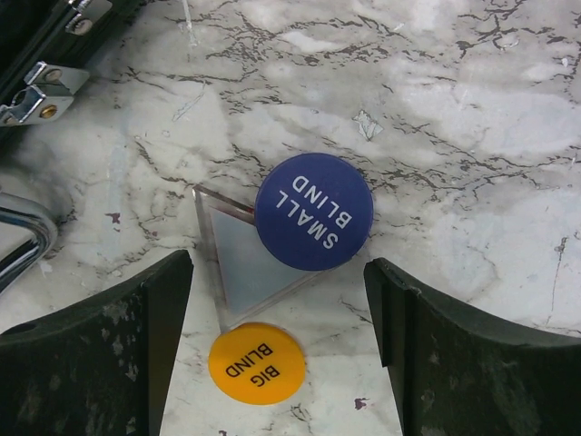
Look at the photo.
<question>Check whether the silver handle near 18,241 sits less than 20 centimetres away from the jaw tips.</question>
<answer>Yep.</answer>
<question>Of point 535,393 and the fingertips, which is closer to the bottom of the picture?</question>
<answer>Point 535,393.</answer>
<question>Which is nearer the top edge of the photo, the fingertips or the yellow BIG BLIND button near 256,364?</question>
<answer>The fingertips.</answer>
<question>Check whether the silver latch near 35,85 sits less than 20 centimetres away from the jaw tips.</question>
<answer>Yep.</answer>
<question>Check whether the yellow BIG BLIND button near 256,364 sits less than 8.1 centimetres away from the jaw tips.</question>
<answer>Yep.</answer>
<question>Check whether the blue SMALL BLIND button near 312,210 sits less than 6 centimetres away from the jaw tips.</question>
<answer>Yep.</answer>
